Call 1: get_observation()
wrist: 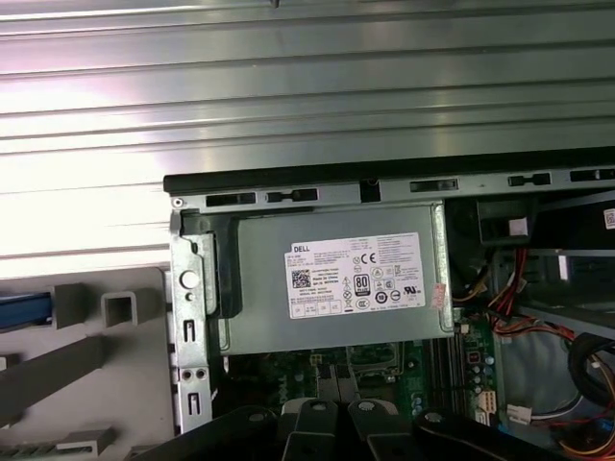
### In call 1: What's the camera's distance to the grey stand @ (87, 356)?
339 millimetres.

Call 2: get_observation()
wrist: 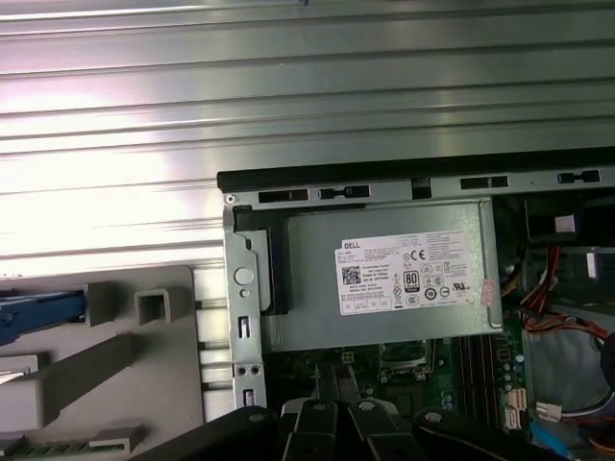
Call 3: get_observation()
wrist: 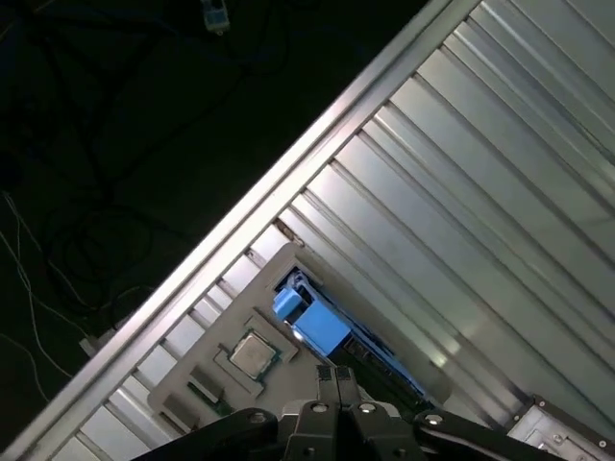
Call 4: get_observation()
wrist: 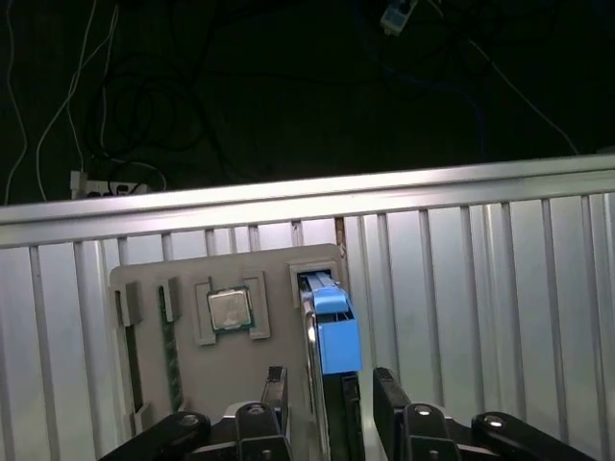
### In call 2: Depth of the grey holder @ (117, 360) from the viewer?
332 millimetres.

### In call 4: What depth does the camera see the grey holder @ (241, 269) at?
339 millimetres.

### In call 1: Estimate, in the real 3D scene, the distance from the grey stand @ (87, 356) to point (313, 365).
204 millimetres.

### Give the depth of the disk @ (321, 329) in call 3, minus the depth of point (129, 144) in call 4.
-959 millimetres.

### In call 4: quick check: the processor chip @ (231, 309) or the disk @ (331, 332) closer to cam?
The disk.

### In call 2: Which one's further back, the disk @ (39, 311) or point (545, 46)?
Point (545, 46).

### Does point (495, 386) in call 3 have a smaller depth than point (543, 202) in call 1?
No.

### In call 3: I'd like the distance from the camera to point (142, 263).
1192 millimetres.

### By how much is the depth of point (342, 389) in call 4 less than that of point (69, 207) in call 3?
987 millimetres.

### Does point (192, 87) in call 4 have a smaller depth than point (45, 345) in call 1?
No.

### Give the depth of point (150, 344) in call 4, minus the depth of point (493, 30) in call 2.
-53 millimetres.

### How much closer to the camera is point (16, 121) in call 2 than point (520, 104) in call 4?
848 millimetres.

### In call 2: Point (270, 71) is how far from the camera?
382 millimetres.

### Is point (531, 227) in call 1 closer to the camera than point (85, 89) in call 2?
Yes.

